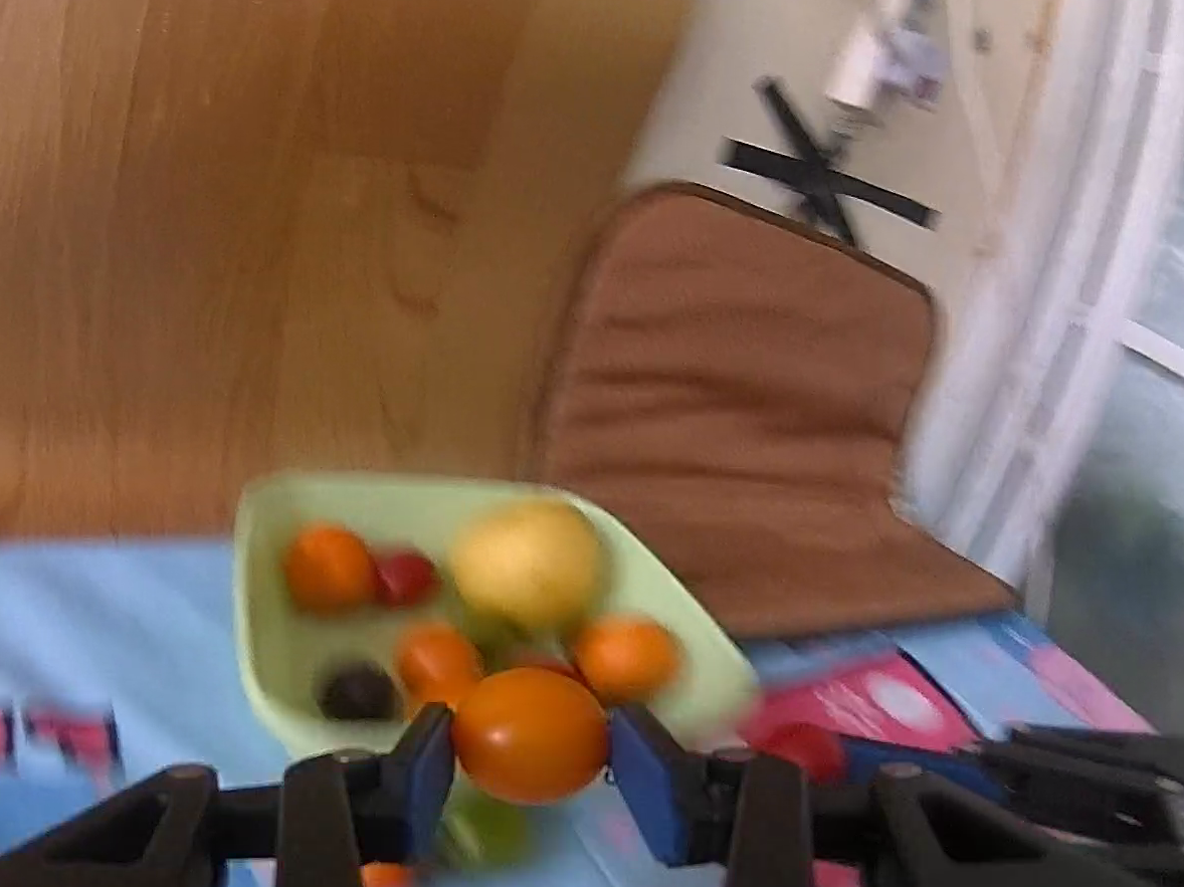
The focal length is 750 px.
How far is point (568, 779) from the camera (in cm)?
14.3
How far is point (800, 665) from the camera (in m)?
0.37
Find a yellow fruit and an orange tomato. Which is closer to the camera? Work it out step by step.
Yellow fruit: pixel (527, 561), depth: about 30.5 cm
Orange tomato: pixel (529, 736), depth: about 14.2 cm
Compare the depths: 14.2 < 30.5
Closer: orange tomato
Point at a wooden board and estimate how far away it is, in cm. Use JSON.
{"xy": [125, 209], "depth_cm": 28.7}
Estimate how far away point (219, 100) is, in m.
0.27
